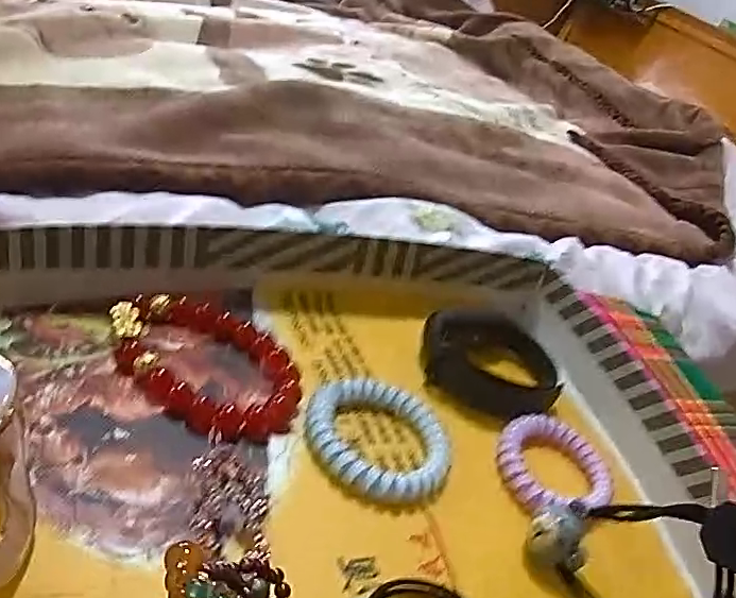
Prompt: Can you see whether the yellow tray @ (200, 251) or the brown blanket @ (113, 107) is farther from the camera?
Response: Depth comparison of the yellow tray @ (200, 251) and the brown blanket @ (113, 107): the farther is the brown blanket.

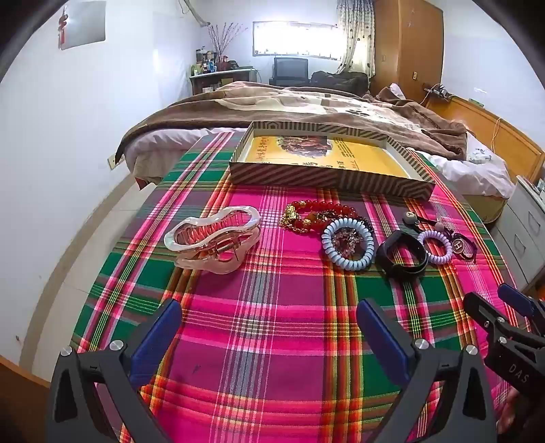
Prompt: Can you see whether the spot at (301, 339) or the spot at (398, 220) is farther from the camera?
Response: Depth comparison of the spot at (301, 339) and the spot at (398, 220): the farther is the spot at (398, 220).

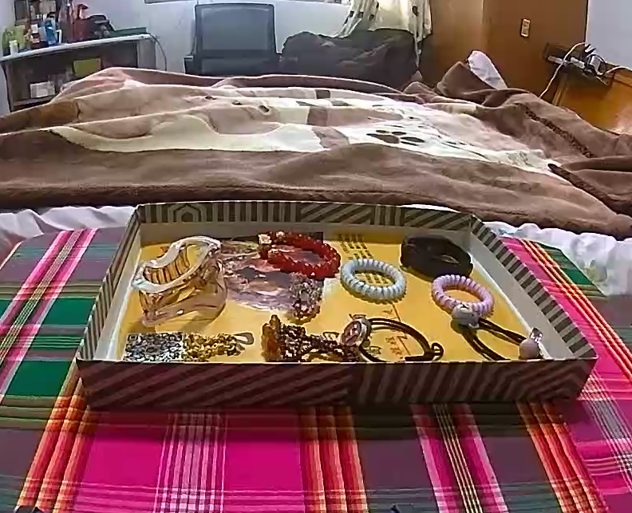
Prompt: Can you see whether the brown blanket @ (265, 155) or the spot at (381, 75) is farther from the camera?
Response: Depth comparison of the brown blanket @ (265, 155) and the spot at (381, 75): the farther is the spot at (381, 75).

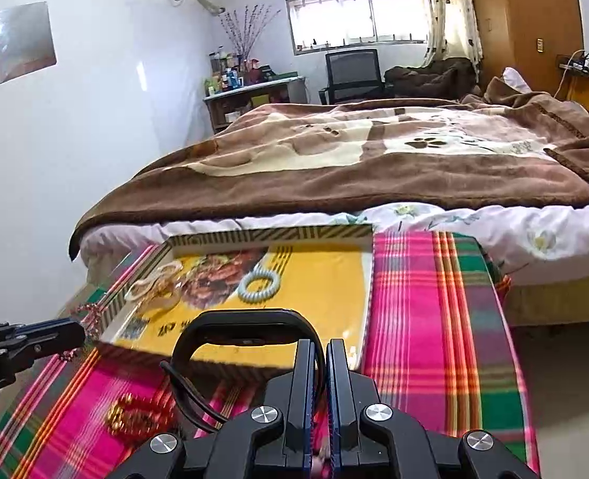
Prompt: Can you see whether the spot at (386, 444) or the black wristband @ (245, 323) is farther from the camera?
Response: Depth comparison of the spot at (386, 444) and the black wristband @ (245, 323): the farther is the black wristband @ (245, 323).

